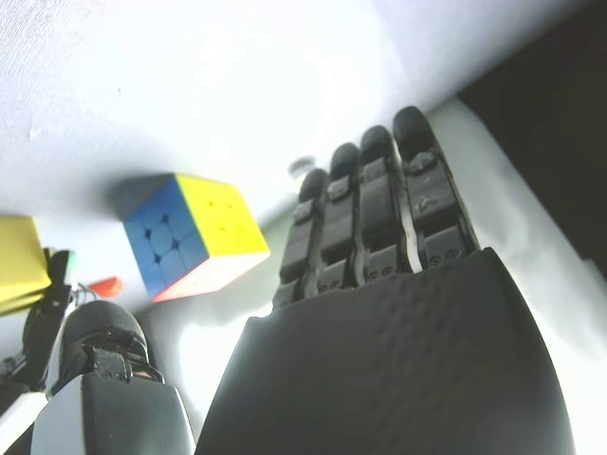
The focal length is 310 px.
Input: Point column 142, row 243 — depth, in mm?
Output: About 304 millimeters from the camera.
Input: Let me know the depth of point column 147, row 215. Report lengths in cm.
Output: Estimated at 30.0 centimeters.
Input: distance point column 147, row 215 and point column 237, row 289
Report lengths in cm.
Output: About 28.3 centimeters.
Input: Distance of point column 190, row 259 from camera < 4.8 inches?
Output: No
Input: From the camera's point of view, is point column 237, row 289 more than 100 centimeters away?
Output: No
